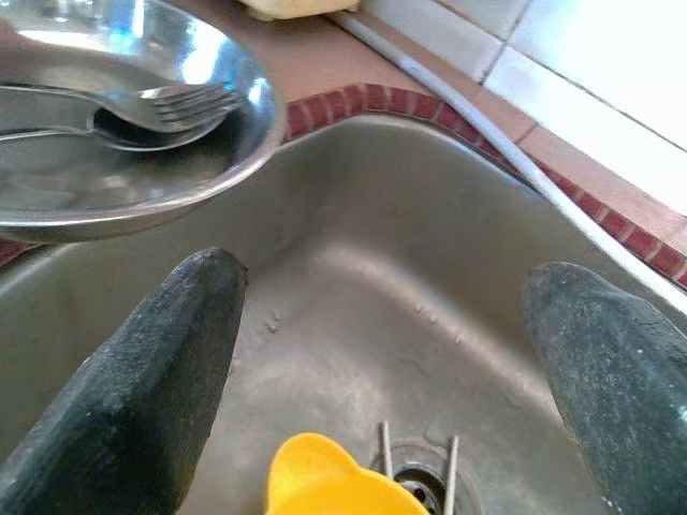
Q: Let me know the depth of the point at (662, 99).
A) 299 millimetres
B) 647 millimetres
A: A)
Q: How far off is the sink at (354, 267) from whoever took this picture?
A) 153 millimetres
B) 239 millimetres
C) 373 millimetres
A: C)
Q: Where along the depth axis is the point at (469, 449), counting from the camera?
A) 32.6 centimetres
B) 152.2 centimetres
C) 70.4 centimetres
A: A)
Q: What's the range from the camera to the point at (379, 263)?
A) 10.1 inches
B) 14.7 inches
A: B)
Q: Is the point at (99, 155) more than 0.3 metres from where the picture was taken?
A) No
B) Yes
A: A)
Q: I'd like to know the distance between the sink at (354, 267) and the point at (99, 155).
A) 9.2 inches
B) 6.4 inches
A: A)
